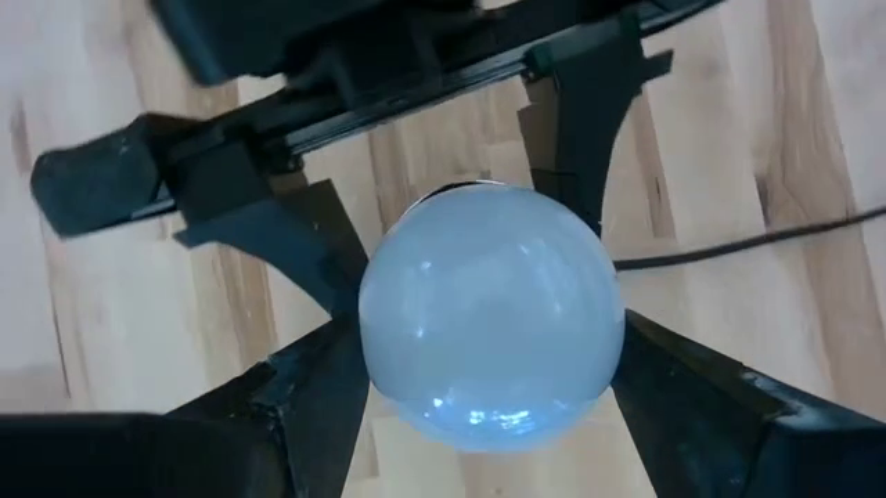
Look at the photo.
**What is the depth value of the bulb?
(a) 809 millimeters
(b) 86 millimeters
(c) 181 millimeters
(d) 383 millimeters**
(b) 86 millimeters

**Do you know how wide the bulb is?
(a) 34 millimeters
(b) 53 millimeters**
(b) 53 millimeters

